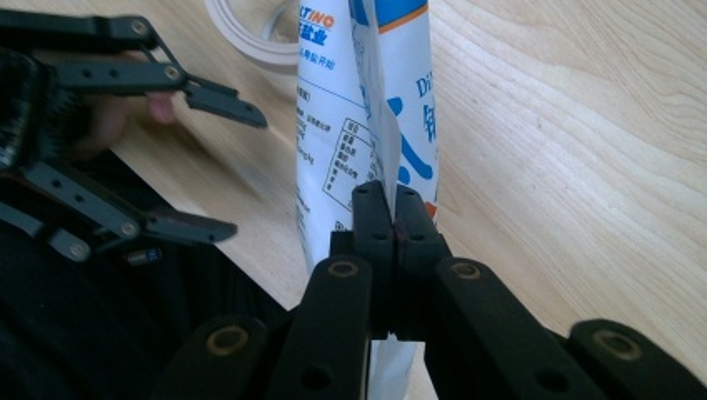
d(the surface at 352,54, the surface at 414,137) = 3.9 centimeters
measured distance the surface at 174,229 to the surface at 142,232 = 1.3 centimeters
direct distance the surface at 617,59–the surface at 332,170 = 22.3 centimeters
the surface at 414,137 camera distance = 12.0 centimeters
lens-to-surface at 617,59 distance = 24.1 centimeters
